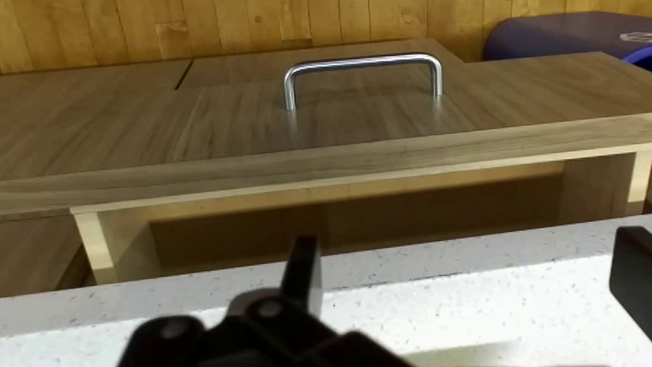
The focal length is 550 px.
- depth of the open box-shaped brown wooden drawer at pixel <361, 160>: 317 mm.
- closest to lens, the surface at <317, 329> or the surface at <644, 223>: The surface at <317, 329>.
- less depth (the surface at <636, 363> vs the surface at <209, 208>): The surface at <636, 363>.
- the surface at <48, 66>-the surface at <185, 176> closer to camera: The surface at <185, 176>.
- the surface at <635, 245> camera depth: 142 mm.
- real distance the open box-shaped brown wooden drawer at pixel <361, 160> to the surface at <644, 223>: 185 mm.
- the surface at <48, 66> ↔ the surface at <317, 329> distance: 1086 mm.
